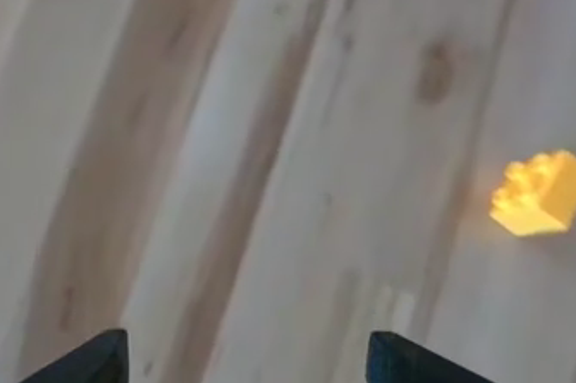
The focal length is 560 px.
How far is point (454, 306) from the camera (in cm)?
27.4
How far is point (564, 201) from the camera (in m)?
0.250
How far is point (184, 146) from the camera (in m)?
0.258
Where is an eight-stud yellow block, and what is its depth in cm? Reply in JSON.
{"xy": [544, 189], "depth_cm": 25.1}
